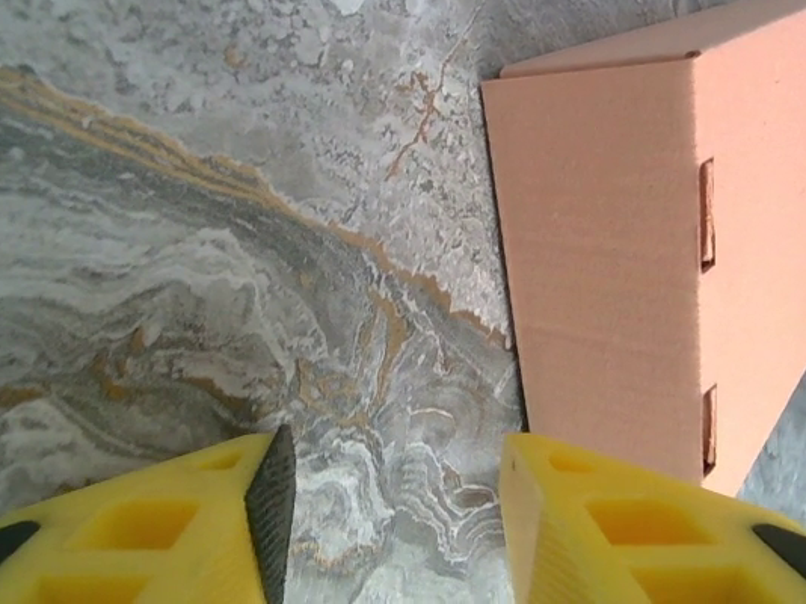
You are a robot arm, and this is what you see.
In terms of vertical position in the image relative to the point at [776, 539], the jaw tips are further up.
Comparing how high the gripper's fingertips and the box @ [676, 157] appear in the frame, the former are lower.
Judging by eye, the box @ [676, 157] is 10 centimeters from the camera.
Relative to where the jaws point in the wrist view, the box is 4 centimeters up.
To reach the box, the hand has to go right.
